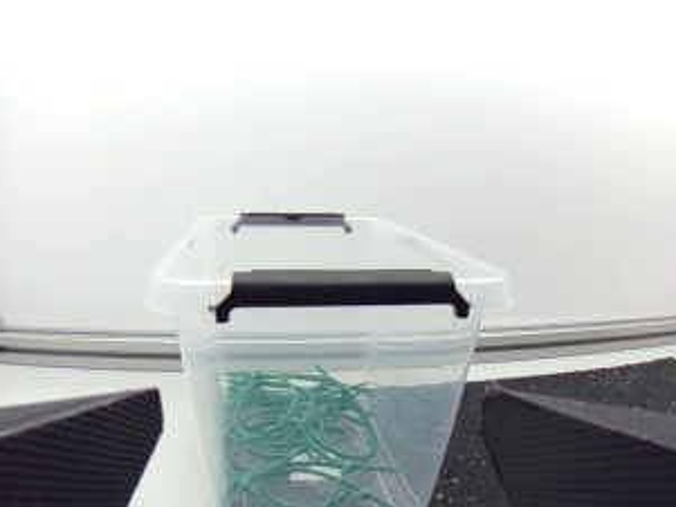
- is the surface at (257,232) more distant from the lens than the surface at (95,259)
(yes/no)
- No
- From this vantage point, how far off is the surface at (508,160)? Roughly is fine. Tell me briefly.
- Close to 646 millimeters.
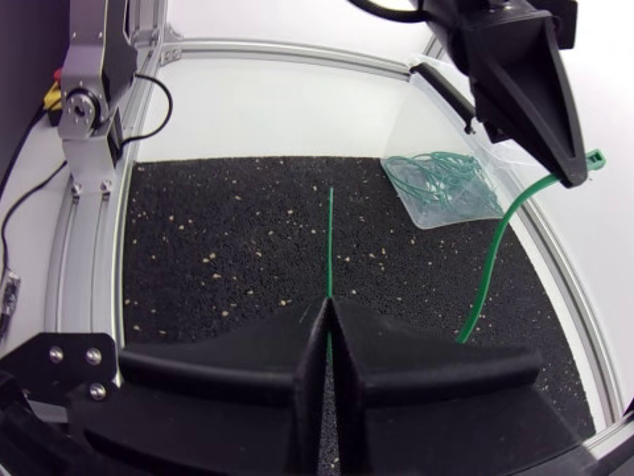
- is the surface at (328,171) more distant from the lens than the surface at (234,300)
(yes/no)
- Yes
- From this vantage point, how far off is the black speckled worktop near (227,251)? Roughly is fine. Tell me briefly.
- Close to 300 millimeters.
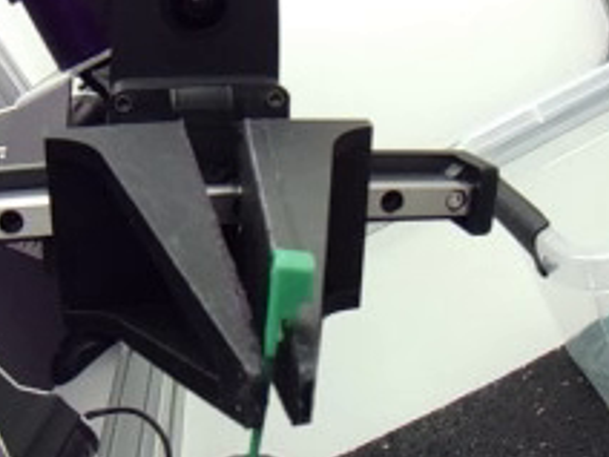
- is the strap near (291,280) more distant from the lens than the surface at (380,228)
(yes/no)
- No
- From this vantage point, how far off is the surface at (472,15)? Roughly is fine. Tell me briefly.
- Close to 748 millimeters.
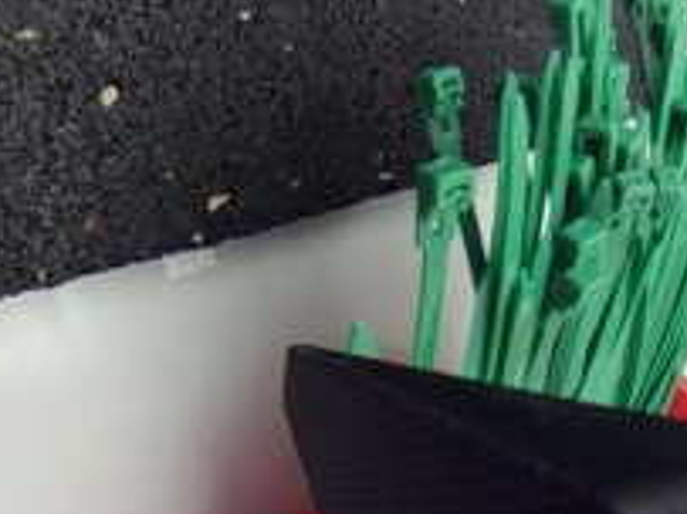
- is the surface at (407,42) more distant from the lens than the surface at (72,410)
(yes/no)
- Yes
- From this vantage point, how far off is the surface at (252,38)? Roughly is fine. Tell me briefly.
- Close to 187 millimeters.
